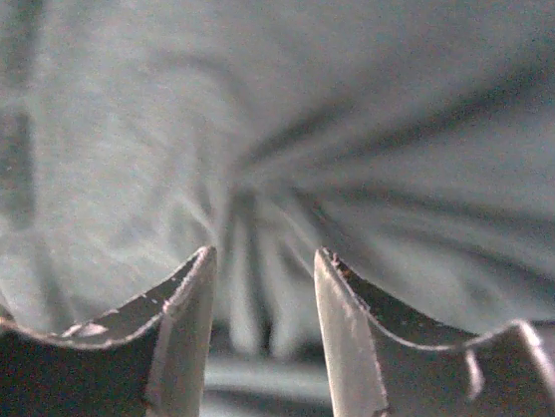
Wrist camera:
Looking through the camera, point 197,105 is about 6.0in away.
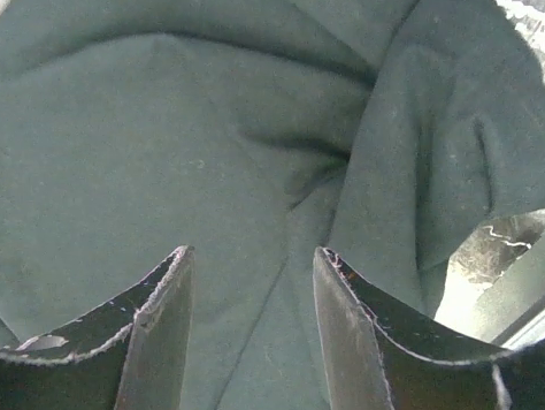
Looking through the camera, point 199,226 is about 13.3in away.
